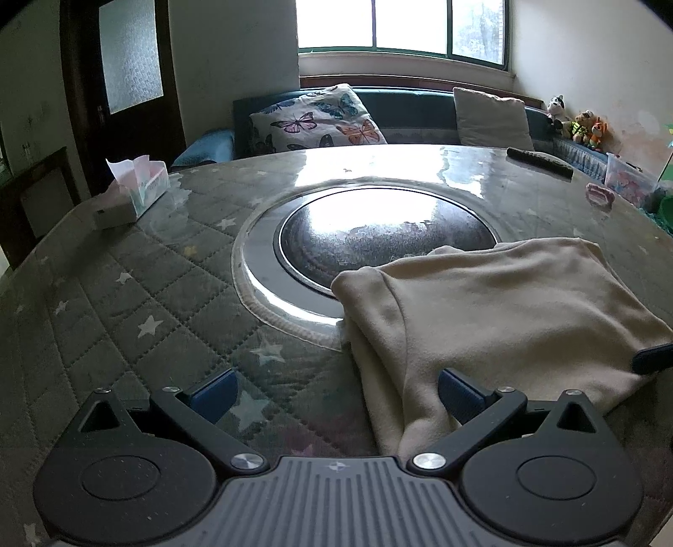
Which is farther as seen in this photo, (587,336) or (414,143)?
(414,143)

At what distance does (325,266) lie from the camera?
27.3cm

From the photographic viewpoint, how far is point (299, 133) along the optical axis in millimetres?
1360

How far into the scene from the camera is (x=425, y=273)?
8.74 inches

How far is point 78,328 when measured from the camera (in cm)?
21.4

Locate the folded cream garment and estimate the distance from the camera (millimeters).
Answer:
[496, 311], 190 millimeters

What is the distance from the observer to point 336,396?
0.17m

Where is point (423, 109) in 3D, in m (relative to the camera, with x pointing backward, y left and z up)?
(-1.649, -0.528, 1.162)

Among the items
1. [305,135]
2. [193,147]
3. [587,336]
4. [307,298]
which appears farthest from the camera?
[305,135]

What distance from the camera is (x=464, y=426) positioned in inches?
3.12

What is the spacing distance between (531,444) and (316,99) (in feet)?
5.75

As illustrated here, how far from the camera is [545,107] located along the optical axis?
1.87 metres

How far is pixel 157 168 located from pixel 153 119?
1.84m

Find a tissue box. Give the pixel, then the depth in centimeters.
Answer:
(134,189), 34.6 centimeters

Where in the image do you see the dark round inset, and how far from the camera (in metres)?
[382, 231], 0.315 metres

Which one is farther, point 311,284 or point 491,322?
point 311,284

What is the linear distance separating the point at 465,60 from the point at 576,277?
3.03 meters

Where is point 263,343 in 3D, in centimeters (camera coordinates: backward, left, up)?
(-20.2, 4.9, -3.2)

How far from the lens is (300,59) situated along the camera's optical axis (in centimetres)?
189.7

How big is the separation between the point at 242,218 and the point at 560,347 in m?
0.34

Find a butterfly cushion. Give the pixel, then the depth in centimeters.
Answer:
(315,122), 138.9 centimeters

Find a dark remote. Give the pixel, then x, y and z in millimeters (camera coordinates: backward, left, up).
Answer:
(540, 162), at (-540, -447, 297)
